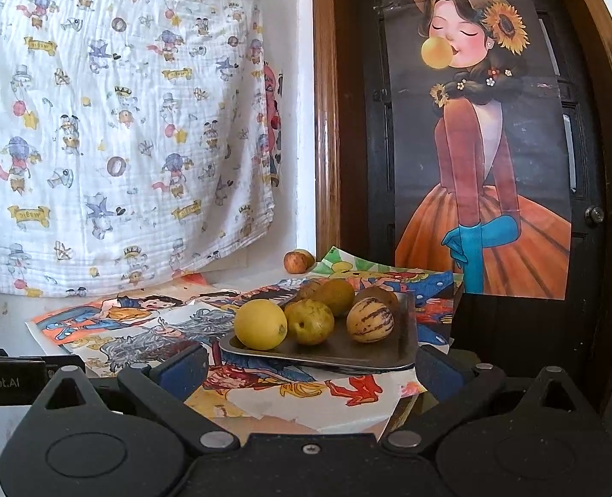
From the lens, the small reddish apple at (298, 260) is about 81.3 centimetres away.
The distance from the camera to the printed white cloth at (115, 125) is 44.1 centimetres.
In this image, the depth of the yellow-green fruit at (310, 321) is roughly 31.9 centimetres.
Between the girl at (479, 168) and the yellow lemon at (261, 324), the greater distance from the camera belongs to the girl.
The range from the camera to the spot at pixel (239, 179) is 71.1 centimetres.
